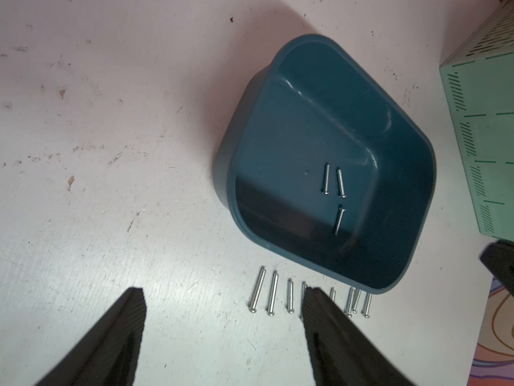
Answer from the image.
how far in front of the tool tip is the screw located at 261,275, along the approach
123 millimeters

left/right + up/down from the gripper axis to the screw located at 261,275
right 44 millimeters, down 133 millimeters

